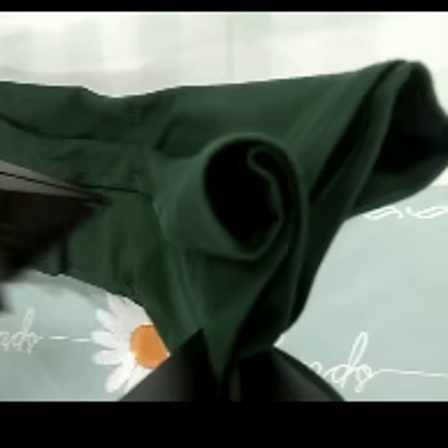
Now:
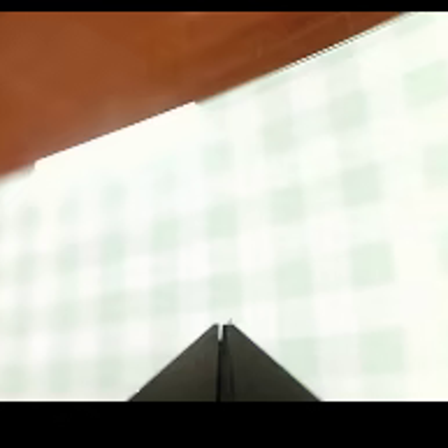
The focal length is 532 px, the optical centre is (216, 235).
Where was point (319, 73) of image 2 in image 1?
out of view
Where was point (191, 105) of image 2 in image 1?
out of view
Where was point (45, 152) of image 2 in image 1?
out of view
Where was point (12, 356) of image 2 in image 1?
out of view
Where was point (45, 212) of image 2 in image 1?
out of view
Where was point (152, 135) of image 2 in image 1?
out of view
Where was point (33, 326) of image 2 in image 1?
out of view
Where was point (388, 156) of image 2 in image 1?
out of view
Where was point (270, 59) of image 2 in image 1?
out of view
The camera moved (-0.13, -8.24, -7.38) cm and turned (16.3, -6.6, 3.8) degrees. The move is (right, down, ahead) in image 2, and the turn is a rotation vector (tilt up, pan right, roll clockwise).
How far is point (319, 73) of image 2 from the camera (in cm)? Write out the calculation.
In image 1: out of view, so can't triangulate
Depth ≈ 55.7 cm
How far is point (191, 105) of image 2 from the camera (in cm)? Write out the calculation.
In image 1: out of view, so can't triangulate
Depth ≈ 63.4 cm
